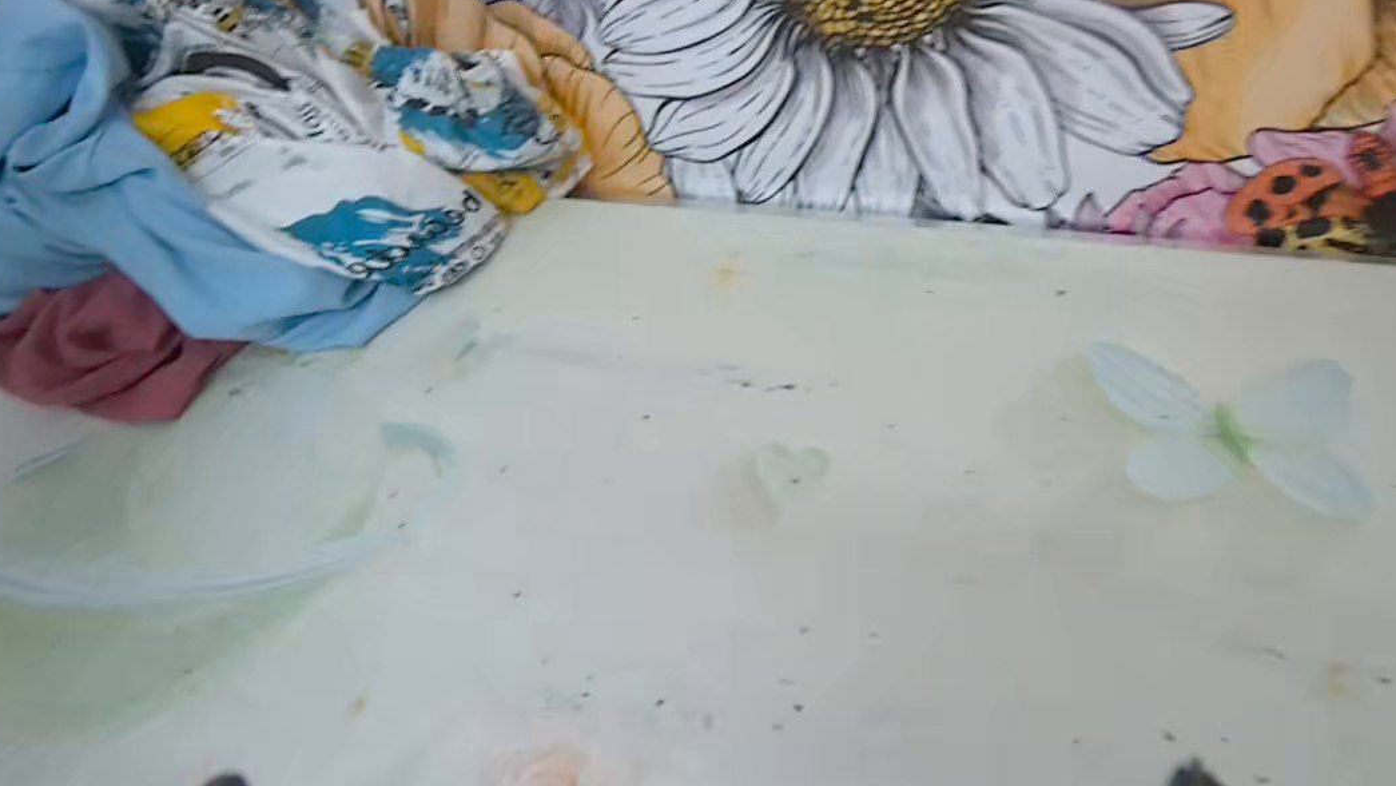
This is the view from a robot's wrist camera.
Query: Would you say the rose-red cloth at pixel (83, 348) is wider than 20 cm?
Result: no
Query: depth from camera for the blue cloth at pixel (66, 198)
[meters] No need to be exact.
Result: 0.47 m
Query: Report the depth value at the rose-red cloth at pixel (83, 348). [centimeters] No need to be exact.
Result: 47 cm
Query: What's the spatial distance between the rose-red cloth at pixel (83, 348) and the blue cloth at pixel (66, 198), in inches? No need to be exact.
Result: 3 in
